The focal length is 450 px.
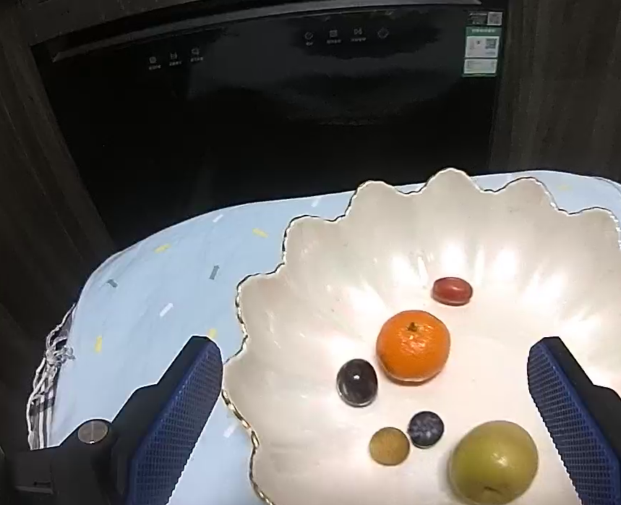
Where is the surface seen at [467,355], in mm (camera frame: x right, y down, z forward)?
(103, 71, 279)

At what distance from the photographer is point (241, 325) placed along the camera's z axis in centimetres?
25.4

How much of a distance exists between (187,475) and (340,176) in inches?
17.28

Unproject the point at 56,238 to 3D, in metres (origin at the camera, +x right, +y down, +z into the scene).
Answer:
(-0.384, -0.015, 0.586)

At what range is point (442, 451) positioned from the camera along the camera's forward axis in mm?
237

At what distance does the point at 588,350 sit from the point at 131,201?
0.604 metres

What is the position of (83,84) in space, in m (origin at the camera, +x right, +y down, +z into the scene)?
(-0.296, -0.204, 0.483)

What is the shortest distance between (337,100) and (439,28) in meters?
0.150

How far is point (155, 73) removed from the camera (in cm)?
48.0

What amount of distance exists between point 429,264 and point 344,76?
275 mm

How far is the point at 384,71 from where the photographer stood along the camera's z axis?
0.480 meters

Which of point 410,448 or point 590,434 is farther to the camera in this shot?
point 410,448

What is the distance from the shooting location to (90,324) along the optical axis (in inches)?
13.34

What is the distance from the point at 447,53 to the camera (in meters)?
0.458

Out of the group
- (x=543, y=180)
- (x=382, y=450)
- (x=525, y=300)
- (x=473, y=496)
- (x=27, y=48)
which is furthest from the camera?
(x=27, y=48)

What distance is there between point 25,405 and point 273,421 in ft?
1.418

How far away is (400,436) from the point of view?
9.13 inches

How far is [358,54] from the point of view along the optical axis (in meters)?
0.466

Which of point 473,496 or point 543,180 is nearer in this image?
point 473,496

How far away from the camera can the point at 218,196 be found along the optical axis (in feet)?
2.028

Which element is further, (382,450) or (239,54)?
(239,54)

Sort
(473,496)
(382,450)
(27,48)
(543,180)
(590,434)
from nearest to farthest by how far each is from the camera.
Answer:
1. (590,434)
2. (473,496)
3. (382,450)
4. (543,180)
5. (27,48)

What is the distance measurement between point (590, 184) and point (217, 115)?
0.435m
